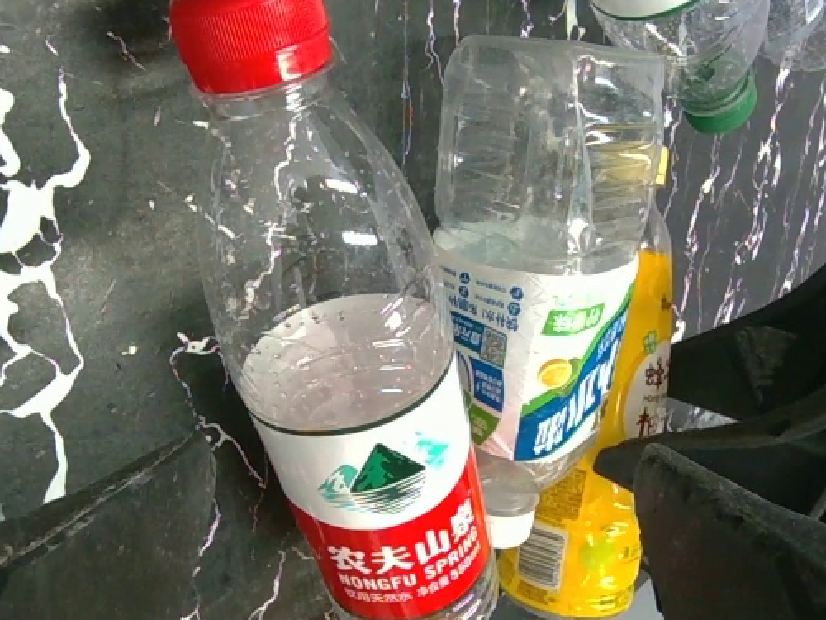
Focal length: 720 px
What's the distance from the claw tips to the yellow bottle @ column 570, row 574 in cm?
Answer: 20.1
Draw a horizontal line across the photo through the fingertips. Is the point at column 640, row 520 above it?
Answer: no
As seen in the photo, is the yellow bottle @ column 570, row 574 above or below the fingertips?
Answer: below
